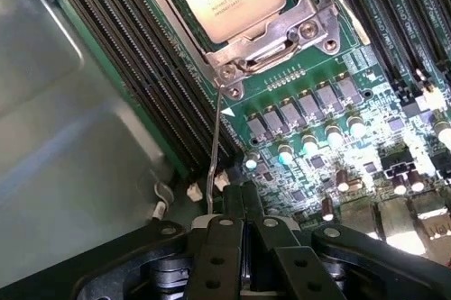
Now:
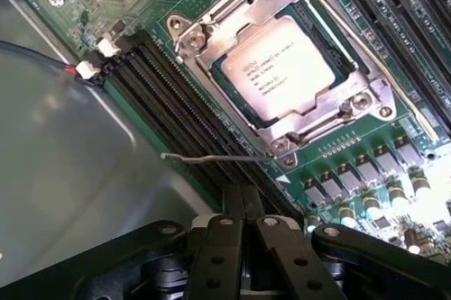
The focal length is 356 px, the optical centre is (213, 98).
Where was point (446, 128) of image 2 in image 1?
[384, 65]
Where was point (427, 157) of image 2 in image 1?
[364, 95]
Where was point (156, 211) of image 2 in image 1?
[97, 129]
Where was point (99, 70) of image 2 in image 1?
out of view
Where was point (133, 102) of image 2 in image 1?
[86, 17]
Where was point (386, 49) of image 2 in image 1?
out of view
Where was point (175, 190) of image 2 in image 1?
[119, 116]
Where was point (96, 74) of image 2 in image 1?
out of view
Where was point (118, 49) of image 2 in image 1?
out of view
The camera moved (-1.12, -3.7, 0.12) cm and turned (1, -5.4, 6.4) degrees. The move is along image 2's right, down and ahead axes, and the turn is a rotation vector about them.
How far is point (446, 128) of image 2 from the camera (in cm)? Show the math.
In image 1: (384, 65)
Lens distortion: small
Without the rotation = (384, 65) rotated by (-1, 5.4, -6.4) degrees = (422, 48)
Shift in y = 48 - 128 = -80 px
Pixels from centre = 48 - 98 = -50 px
Depth = (focal length × move down - pixels from centre × move ahead) / shift = (356 × (-3.7) - (-50) × 0.12) / (-80) = (-1317.2 - (-6)) / (-80) = -1311.2 / (-80) = 16.4 cm
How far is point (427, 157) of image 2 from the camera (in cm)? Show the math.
In image 1: (364, 95)
Lens distortion: small
Without the rotation = (364, 95) rotated by (-1, 5.4, -6.4) degrees = (404, 82)
Shift in y = 82 - 157 = -75 px
Pixels from centre = 82 - 98 = -16 px
Depth = (focal length × move down - pixels from centre × move ahead) / shift = (356 × (-3.7) - (-16) × 0.12) / (-75) = (-1317.2 - (-1.92)) / (-75) = -1315.28 / (-75) = 17.5 cm
